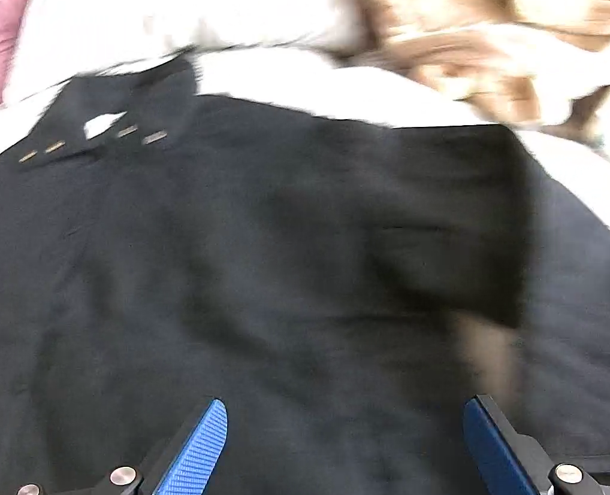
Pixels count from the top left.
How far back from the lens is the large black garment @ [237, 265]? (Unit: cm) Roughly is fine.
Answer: It's 24 cm away.
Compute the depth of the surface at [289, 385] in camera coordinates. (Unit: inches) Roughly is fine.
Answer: Depth: 7 in.
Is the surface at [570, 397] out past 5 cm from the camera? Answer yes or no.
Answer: Yes.
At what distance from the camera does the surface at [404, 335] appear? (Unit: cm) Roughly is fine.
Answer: About 20 cm.
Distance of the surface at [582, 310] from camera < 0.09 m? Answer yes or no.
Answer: No.
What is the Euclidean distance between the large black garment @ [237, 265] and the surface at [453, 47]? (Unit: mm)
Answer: ~402 mm
